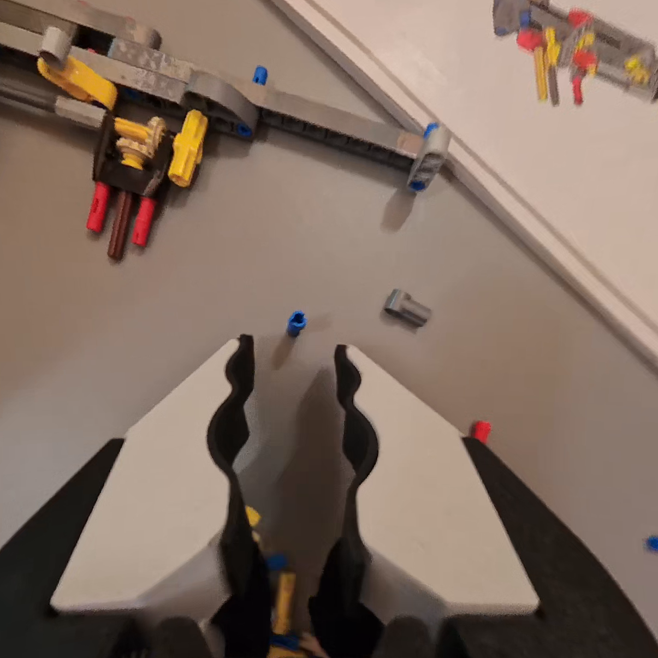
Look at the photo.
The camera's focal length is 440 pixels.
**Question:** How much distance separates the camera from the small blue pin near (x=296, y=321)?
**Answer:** 0.159m

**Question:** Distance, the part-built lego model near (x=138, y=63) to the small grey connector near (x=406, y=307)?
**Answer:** 0.124m

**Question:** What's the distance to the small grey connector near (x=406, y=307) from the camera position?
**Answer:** 0.166m

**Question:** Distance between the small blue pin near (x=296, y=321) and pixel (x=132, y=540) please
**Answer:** 0.102m

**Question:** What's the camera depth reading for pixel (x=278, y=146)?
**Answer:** 0.174m

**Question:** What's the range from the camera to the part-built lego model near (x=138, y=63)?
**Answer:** 0.161m

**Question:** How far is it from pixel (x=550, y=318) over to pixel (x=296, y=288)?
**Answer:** 0.100m

